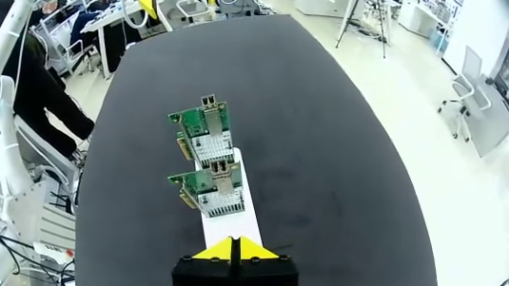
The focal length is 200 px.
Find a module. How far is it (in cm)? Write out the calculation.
Pixel: (204, 139)
Edge pixels: (176, 138), (229, 126)
Apparent size = √((229 - 176)² + (138 - 126)²) = 54 px
Real size ≈ 6.6 cm
Depth = focal length × real size / apparent size = 200 × 6.6 / 54 = 24.4 cm
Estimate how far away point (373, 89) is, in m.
1.45
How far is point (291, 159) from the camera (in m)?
0.33
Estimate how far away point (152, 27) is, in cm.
227.1
